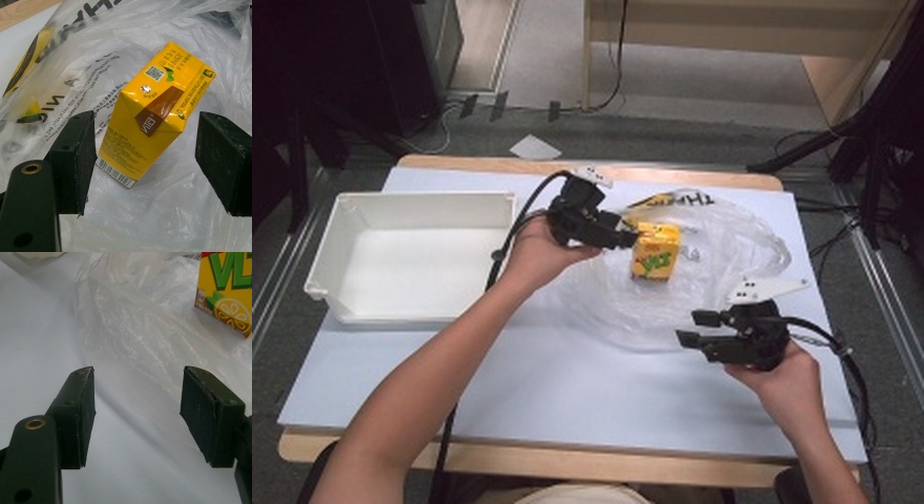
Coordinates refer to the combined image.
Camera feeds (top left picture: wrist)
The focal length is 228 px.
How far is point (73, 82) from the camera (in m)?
0.23
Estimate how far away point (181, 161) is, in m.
0.23
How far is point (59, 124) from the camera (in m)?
0.21
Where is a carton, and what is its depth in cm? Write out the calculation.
Location: (153, 113)
Edges: (120, 91), (178, 135)
Span in pixels = √((178 - 120)² + (135 - 91)²) = 73 px
True span ≈ 3.9 cm
Distance from the camera = focal length · true span / span in pixels = 228 · 3.9 / 73 = 12.2 cm
